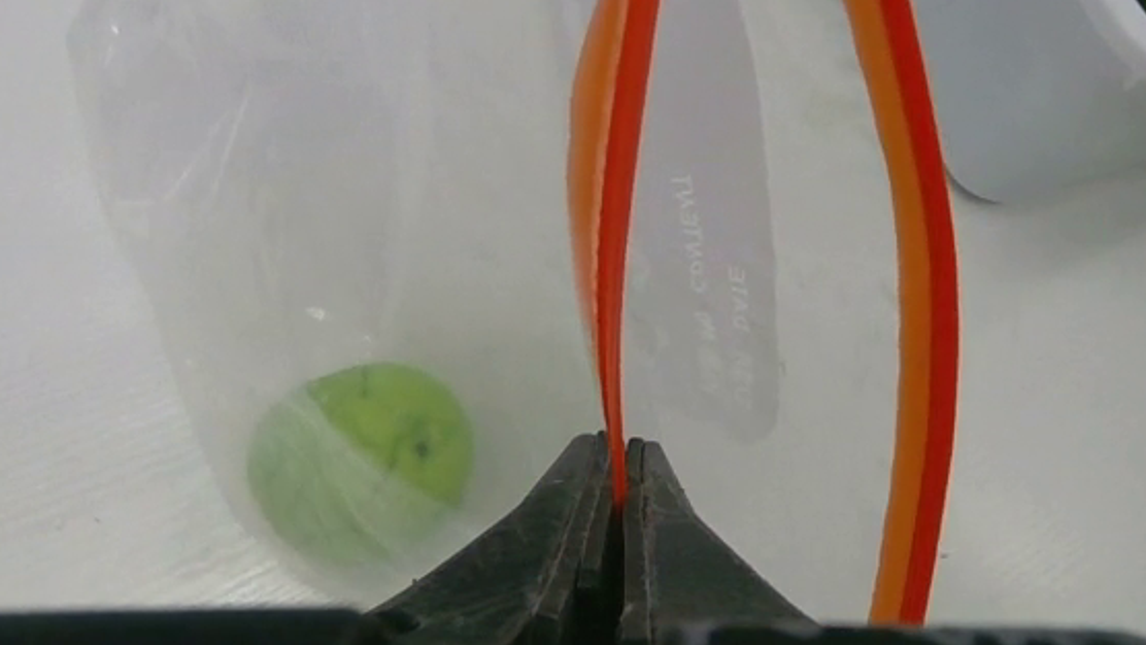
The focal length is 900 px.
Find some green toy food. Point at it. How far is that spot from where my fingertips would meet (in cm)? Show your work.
Where the fingertips would meet: pixel (624, 454), depth ≈ 14.9 cm
Green toy food: pixel (359, 456), depth ≈ 33.5 cm
Ahead = object depth − fingertip depth = 33.5 − 14.9 = 18.6 cm
Right of the fingertips ≈ -10.5 cm
Down from the fingertips ≈ 2.2 cm
Total distance = √(ahead² + right² + down²) = √(18.6² + (-10.5)² + 2.2²) = 21.5 cm
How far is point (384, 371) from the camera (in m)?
0.346
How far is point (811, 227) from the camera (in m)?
0.422
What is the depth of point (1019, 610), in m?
0.386
